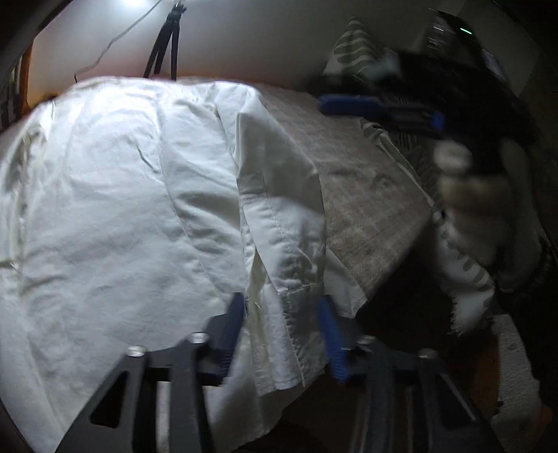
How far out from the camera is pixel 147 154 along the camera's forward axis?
0.237 metres

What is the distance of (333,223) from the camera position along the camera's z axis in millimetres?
315

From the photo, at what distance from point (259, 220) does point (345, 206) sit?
0.238 meters

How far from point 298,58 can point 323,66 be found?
0.128m

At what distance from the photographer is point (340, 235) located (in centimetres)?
30.7

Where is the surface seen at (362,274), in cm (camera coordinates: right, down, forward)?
(11.6, 4.8, 28.5)

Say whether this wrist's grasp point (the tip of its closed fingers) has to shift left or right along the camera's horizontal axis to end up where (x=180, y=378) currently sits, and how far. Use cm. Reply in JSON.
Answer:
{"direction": "left", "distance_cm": 3.2}

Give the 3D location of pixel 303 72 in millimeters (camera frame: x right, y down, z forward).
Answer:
(84, -595, 593)

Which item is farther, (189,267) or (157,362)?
(189,267)

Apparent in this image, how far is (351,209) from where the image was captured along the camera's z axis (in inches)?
14.07

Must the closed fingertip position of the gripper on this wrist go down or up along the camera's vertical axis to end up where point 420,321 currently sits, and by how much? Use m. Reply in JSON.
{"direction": "down", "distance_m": 0.317}

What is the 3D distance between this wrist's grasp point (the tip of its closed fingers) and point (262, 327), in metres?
0.028

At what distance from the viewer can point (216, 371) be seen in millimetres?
62

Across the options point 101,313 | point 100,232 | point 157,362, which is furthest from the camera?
point 100,232

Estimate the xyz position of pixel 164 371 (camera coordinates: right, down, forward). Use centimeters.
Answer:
(-4.3, 4.9, 6.0)

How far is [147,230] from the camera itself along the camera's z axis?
0.190 m

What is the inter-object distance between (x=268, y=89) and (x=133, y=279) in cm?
65.8

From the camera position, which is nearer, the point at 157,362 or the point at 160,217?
the point at 157,362

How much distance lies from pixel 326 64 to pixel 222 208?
29.70 inches

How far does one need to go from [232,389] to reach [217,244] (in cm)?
13.4

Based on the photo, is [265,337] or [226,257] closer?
[265,337]

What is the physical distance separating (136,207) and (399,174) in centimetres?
68.6

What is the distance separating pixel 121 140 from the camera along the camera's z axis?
0.231 m

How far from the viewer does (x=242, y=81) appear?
52.0 centimetres

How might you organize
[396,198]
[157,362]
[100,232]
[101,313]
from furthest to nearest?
[396,198] > [100,232] > [101,313] > [157,362]

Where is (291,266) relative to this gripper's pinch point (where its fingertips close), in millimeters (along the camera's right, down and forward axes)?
(8, -17, 12)

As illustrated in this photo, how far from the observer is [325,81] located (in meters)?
0.611
